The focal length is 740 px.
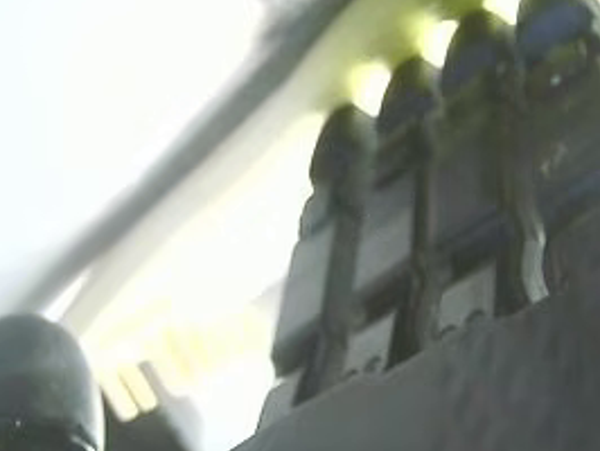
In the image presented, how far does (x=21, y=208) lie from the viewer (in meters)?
0.211

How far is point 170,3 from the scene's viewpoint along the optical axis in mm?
151

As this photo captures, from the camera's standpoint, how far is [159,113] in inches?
7.70

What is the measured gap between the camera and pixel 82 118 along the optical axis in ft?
0.587

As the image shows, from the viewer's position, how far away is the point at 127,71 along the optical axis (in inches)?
6.61

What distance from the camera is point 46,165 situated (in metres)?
0.193

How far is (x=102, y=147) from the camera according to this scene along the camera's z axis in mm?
198
